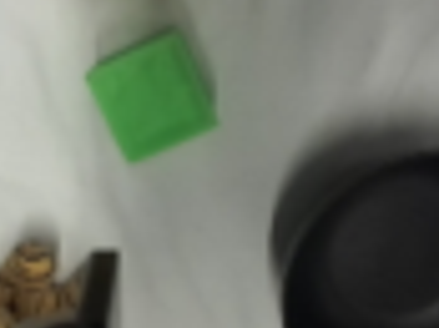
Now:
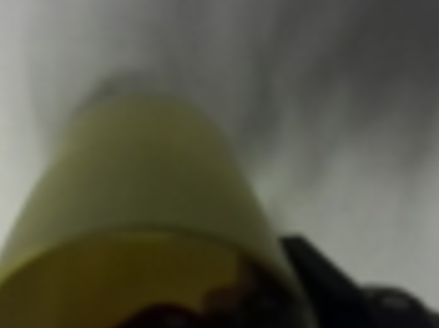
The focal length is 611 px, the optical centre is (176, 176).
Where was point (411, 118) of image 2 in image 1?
out of view
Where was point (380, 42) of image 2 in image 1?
out of view
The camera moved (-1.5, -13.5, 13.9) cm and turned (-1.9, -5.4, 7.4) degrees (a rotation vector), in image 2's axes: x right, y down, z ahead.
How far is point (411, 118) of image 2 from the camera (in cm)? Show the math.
Same point in image 1: out of view, so can't triangulate
Depth by eye ≈ 20.4 cm
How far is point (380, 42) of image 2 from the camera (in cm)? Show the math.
Same point in image 1: out of view, so can't triangulate
Depth by eye ≈ 19.7 cm
